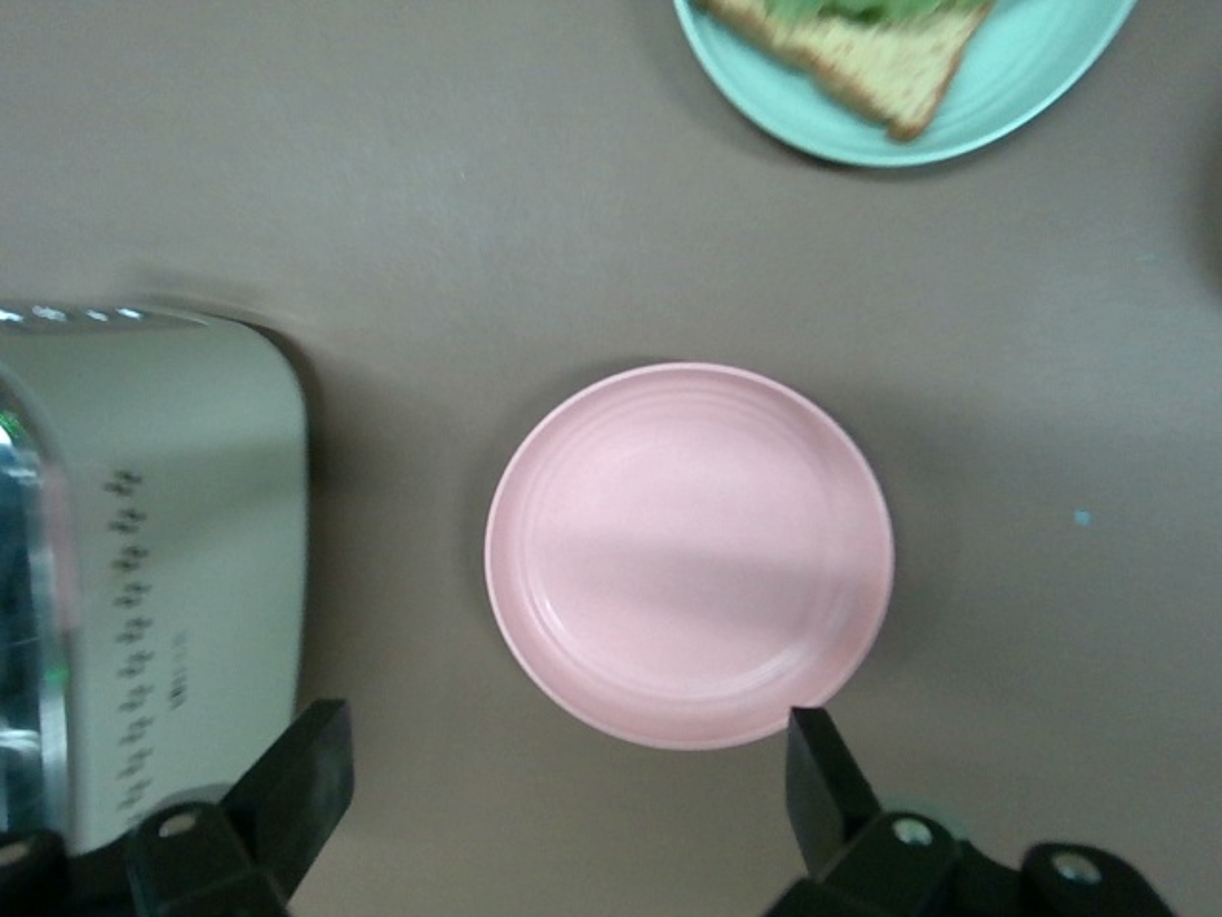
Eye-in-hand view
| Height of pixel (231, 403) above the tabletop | 7 centimeters |
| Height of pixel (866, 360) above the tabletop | 0 centimeters |
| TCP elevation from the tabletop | 22 centimeters |
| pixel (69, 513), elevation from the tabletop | 17 centimeters |
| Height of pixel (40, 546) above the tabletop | 17 centimeters |
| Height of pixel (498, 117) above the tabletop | 0 centimeters |
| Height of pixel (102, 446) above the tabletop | 15 centimeters |
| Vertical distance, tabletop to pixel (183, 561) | 12 centimeters |
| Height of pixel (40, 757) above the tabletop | 17 centimeters |
